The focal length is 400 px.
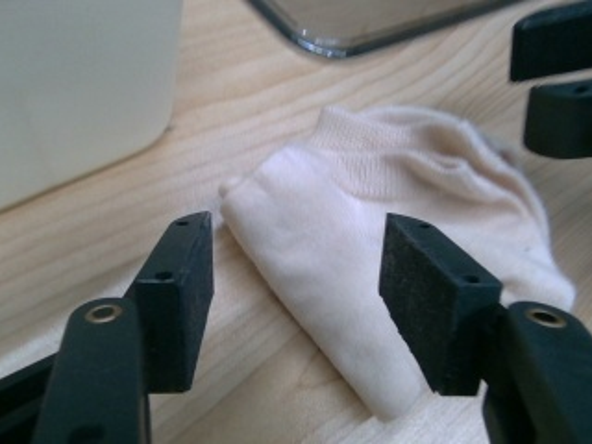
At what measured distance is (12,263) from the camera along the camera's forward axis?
116 mm

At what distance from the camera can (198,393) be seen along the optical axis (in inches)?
4.47

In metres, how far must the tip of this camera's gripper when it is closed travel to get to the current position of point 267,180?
0.024

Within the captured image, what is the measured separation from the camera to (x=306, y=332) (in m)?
0.132

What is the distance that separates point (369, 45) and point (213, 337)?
0.178 metres

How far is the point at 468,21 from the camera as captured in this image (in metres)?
0.269

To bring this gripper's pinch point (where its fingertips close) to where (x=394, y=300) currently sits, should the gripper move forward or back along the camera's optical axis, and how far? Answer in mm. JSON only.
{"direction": "back", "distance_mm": 22}

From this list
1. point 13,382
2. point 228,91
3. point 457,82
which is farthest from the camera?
point 457,82

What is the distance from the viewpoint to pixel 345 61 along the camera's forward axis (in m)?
0.212

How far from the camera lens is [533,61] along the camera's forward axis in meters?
0.155

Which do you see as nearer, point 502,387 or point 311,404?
point 502,387

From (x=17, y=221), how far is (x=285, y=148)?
0.091 metres

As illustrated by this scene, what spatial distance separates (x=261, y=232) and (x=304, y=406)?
54 mm

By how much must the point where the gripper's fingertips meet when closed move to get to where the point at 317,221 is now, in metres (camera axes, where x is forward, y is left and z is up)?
(0.006, -0.007, 0.008)

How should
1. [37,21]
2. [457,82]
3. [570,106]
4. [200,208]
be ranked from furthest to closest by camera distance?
[457,82] > [200,208] > [570,106] > [37,21]

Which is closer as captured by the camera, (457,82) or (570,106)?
(570,106)

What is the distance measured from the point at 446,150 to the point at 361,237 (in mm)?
57

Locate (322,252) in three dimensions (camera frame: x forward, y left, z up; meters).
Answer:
(0.115, -0.007, -0.009)

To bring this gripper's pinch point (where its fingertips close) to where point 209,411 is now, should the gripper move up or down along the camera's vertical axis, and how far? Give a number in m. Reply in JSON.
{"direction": "down", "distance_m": 0.046}

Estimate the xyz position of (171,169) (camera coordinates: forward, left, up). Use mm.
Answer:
(149, 48, 20)

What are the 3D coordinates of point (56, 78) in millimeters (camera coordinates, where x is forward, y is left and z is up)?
(96, 61, 36)

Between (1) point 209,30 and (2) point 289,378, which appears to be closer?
(2) point 289,378

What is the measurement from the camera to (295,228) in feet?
0.384

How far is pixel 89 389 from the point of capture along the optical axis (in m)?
0.048

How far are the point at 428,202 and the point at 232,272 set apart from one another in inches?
2.81

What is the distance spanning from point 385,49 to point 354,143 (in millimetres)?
109

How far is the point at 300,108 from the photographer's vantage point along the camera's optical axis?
0.186m
